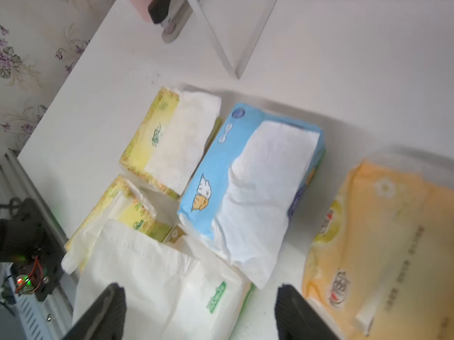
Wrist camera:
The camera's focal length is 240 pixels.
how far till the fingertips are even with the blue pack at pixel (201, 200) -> 14.8 centimetres in the pointing direction.
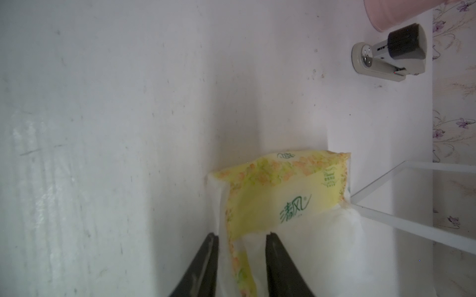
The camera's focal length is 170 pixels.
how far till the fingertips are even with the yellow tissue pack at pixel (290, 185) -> 3.0 centimetres in the pointing direction.
